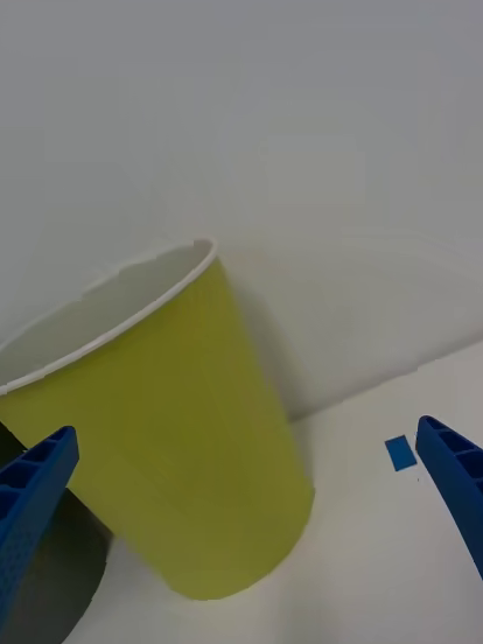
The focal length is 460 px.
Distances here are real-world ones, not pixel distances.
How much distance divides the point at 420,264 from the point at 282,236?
13.8 cm

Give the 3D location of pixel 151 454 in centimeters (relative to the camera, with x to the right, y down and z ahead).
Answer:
(-5.7, 8.3, 29.3)

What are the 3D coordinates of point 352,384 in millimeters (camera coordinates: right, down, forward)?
(120, 67, 493)

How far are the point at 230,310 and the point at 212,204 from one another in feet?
0.416

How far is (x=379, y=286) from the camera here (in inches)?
17.52

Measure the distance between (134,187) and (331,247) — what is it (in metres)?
0.186

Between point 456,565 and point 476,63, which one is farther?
point 476,63

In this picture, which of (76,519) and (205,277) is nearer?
(205,277)

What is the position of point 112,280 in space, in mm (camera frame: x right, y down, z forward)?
(-115, -37, 410)

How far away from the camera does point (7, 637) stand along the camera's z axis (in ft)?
1.209

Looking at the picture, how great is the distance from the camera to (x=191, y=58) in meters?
0.352

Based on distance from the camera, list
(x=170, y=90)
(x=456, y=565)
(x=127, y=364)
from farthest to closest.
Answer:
(x=170, y=90)
(x=456, y=565)
(x=127, y=364)

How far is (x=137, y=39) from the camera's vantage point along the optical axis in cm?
34.5

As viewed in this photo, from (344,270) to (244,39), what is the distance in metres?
0.217

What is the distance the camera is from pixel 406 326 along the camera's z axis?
1.526ft

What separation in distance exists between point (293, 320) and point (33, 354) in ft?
0.781

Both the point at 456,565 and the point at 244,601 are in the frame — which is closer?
the point at 456,565

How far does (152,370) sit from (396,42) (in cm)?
31.9

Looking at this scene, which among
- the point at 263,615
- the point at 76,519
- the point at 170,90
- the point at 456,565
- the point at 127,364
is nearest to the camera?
the point at 127,364

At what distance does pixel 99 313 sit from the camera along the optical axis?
1.352 ft

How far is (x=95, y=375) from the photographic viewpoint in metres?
0.259

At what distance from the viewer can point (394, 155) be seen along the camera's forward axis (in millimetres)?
392

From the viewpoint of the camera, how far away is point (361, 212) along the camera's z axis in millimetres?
412
